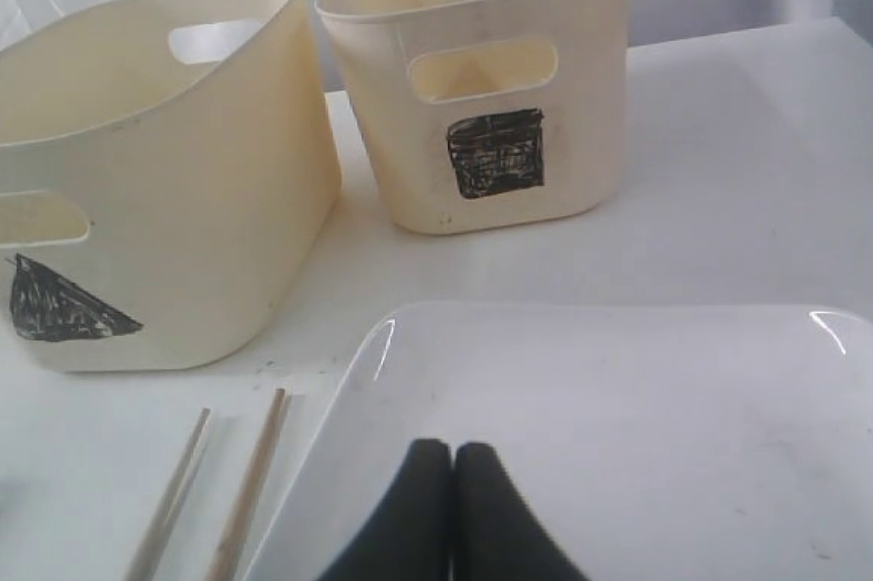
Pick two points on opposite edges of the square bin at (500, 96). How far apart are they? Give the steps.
Real span ≈ 15.7 cm
Edges: (348, 96), (625, 96)
Span in the image = 625 − 348 = 277 px
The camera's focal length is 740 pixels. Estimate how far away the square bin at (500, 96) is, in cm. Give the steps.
Distance from the camera = focal length × real span ÷ span in the image = 740 × 15.7 ÷ 277 = 41.9 cm
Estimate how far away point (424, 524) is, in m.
0.089
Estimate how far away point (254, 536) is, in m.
0.316
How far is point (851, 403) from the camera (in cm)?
31.0
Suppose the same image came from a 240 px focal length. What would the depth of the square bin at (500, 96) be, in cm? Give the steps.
Distance from the camera = focal length × real span ÷ span in the image = 240 × 15.7 ÷ 277 = 13.6 cm
